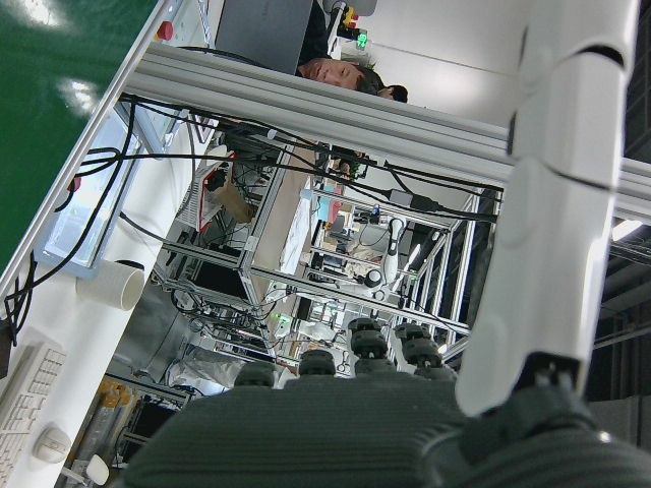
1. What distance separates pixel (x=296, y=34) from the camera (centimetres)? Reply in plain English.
The image puts pixel (x=296, y=34) at a depth of 115.4cm.
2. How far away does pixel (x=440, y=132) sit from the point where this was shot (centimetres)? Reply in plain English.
From the viewpoint of this photo, pixel (x=440, y=132) is 51.3cm away.
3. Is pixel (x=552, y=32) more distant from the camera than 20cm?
no
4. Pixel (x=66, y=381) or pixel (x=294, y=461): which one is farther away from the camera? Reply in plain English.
Between pixel (x=66, y=381) and pixel (x=294, y=461), the object deeper in the scene is pixel (x=66, y=381).
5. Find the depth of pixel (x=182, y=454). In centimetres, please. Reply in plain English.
Looking through the camera, pixel (x=182, y=454) is about 10.0cm away.
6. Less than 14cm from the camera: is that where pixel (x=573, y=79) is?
yes
